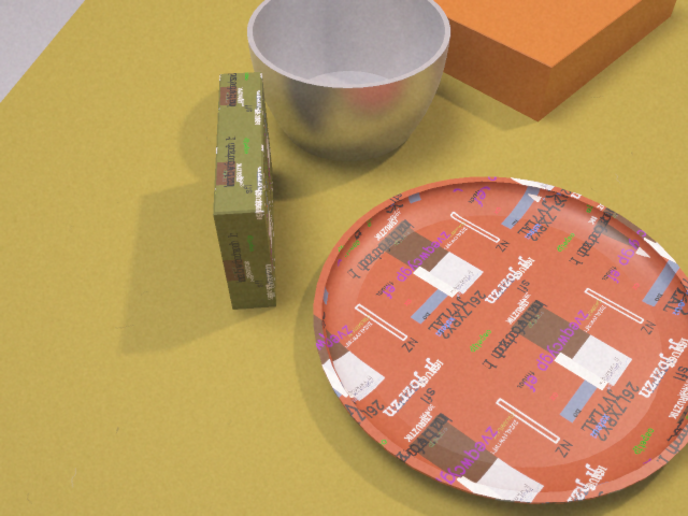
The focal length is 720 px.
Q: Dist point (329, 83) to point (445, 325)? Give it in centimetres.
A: 18.6
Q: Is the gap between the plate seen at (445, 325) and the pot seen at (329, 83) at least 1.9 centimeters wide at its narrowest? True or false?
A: True
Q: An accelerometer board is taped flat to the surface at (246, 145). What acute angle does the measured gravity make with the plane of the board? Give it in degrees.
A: 90
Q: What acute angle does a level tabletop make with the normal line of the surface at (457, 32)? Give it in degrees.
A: 0
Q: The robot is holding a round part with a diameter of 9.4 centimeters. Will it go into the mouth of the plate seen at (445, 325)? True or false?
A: True
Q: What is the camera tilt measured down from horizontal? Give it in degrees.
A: 49
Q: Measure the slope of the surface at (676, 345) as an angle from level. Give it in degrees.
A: 21
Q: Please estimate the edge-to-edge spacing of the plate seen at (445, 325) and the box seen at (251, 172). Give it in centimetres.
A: 1.9
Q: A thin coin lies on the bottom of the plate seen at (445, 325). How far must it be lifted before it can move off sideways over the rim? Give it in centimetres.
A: 1.0
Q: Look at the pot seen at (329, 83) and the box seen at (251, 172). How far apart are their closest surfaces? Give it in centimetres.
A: 0.9
